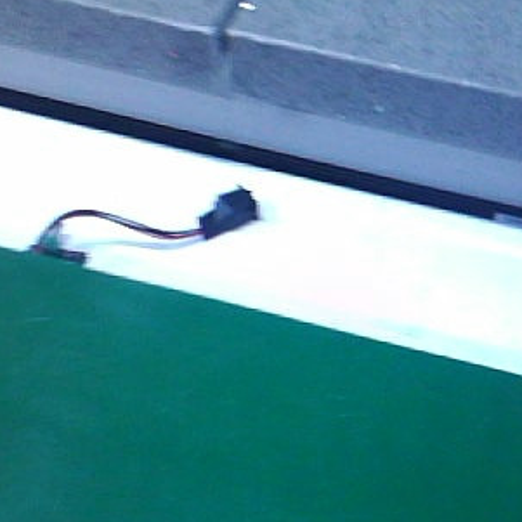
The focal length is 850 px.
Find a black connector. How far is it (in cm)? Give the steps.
Position in the image: (234, 208)
Endpoints: (200, 223), (255, 201)
Span in pixels = √((255 − 200)² + (223 − 201)²) = 59 px
True span ≈ 3.7 cm
Distance = focal length × true span / span in pixels = 850 × 3.7 / 59 = 53.3 cm
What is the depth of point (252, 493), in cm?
33.9
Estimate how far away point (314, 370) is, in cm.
37.6
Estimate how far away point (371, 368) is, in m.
0.379
